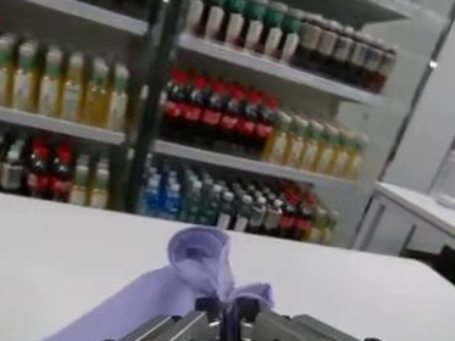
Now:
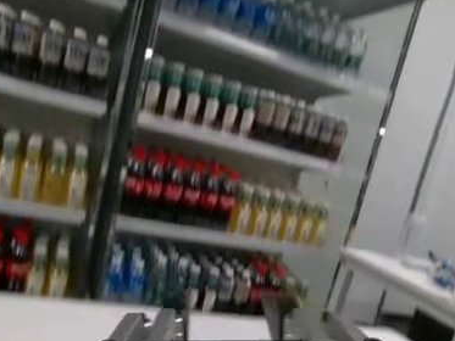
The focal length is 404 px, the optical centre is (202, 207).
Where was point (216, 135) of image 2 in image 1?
[257, 60]
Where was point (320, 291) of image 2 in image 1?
[349, 223]
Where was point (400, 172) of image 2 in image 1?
[446, 108]
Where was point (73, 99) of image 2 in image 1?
[115, 16]
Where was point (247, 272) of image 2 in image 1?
[278, 201]
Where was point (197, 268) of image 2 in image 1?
[229, 195]
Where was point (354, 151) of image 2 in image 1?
[400, 83]
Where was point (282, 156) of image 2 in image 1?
[323, 85]
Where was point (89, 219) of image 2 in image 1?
[129, 141]
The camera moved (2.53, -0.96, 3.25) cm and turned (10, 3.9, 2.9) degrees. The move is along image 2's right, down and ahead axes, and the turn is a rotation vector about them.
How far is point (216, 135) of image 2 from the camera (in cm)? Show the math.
Match in image 1: (257, 60)
Lens distortion: small
With the camera's turn undone = (257, 60) rotated by (-10, -3.9, -2.9) degrees = (222, 135)
Disparity in x = 222 − 216 = 6 px, too small to triangulate
Depth ≈ 142.5 cm
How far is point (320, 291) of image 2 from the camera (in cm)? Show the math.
Match in image 1: (349, 223)
Lens distortion: small
With the camera's turn undone = (349, 223) rotated by (-10, -3.9, -2.9) degrees = (324, 287)
Disparity in x = 324 − 320 = 4 px, too small to triangulate
Depth ≈ 171.3 cm
